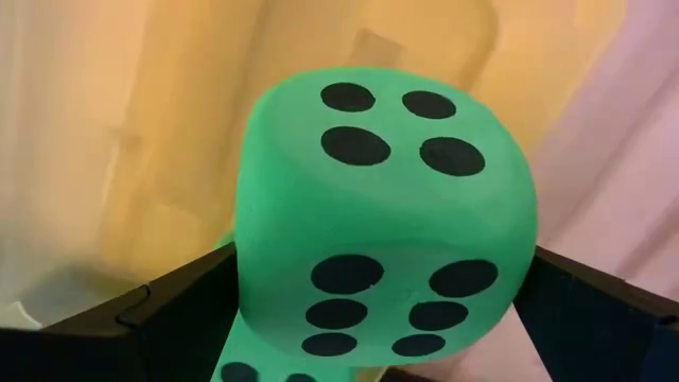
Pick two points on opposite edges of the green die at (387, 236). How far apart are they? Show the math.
Real size ≈ 7.5 cm
Endpoints: (235, 217), (533, 256)
Size in the image = √((533 − 235)² + (256 − 217)²) = 301 px
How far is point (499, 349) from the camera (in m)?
0.254
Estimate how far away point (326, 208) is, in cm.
7.5
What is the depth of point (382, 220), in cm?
7.4
